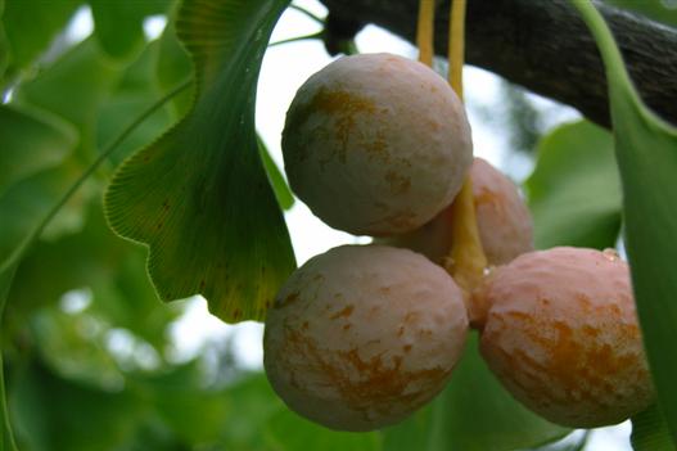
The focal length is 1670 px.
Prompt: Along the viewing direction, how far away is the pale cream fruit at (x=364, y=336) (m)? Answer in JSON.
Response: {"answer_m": 0.194}

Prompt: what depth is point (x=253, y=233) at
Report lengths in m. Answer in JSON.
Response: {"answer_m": 0.221}

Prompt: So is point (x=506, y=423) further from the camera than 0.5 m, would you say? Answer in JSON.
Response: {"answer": false}

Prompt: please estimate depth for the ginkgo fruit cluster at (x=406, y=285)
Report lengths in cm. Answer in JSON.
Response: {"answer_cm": 19.7}

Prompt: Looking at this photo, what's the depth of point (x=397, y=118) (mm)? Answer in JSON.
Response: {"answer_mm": 199}

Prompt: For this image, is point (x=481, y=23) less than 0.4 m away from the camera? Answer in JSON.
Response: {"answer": true}

